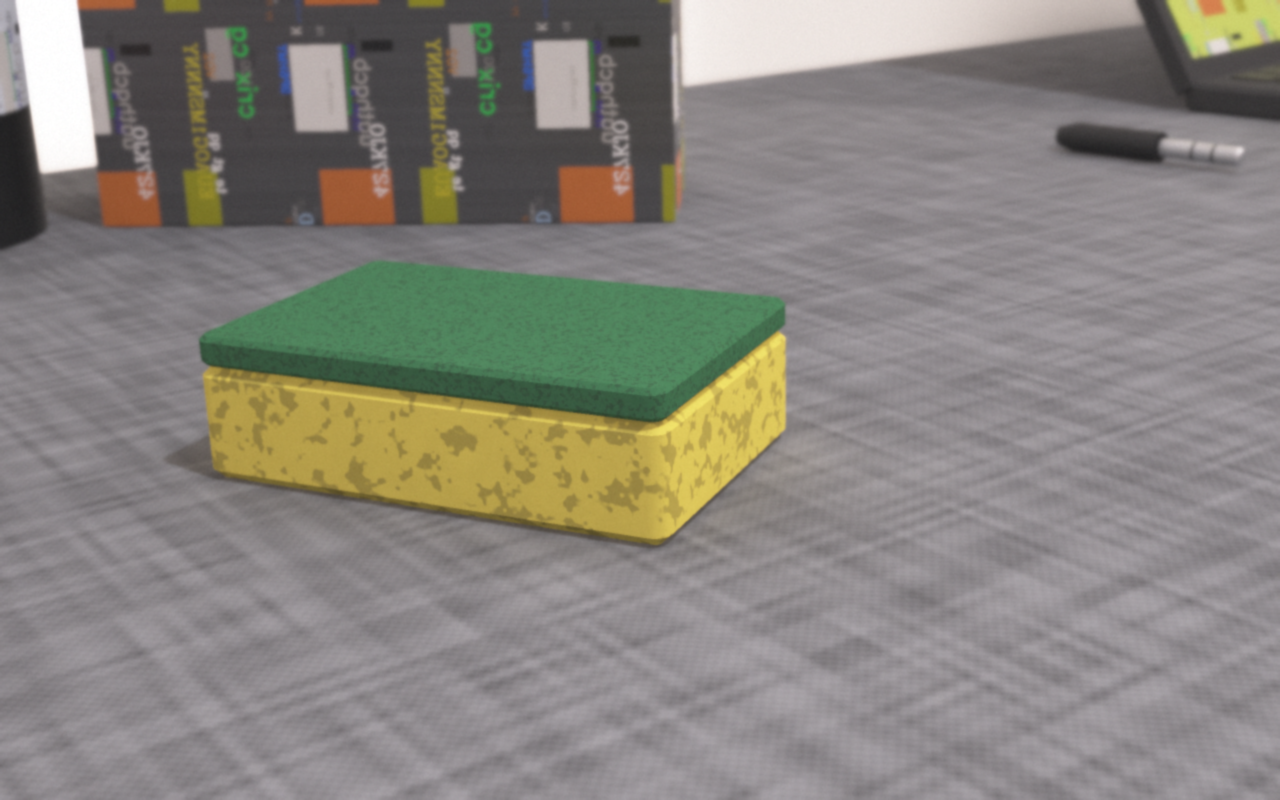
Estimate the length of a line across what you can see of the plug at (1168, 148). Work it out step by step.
Actual size ≈ 7.0 cm
Edges: (1055, 135), (1244, 157)
Size in the image = √((1244 - 1055)² + (157 - 135)²) = 190 px
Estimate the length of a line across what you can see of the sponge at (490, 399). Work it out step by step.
Actual size ≈ 11.2 cm
Edges: (204, 373), (784, 427)
Size in the image = √((784 - 204)² + (427 - 373)²) = 583 px
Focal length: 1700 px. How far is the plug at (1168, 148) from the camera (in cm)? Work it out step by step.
Distance from the camera = focal length · actual size / size in the image = 1700 · 7.0 / 190 = 62.6 cm
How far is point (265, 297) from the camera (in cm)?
45.4
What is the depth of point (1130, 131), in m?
0.60
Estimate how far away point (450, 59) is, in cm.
51.4
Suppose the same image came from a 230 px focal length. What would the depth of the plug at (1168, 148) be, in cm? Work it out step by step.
Distance from the camera = focal length · actual size / size in the image = 230 · 7.0 / 190 = 8.5 cm
